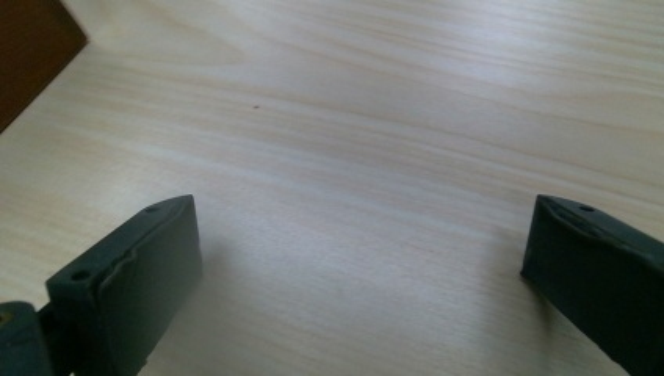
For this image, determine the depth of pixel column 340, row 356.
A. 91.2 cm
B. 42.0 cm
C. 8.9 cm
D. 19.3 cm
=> C. 8.9 cm
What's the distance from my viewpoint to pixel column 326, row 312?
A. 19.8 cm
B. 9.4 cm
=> B. 9.4 cm
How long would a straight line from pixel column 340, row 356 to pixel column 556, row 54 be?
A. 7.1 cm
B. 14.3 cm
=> B. 14.3 cm
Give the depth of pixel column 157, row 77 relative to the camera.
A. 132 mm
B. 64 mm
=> A. 132 mm
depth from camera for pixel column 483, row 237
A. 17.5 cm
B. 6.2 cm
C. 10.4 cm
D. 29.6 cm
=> C. 10.4 cm
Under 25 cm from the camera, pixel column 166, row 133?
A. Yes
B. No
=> A. Yes
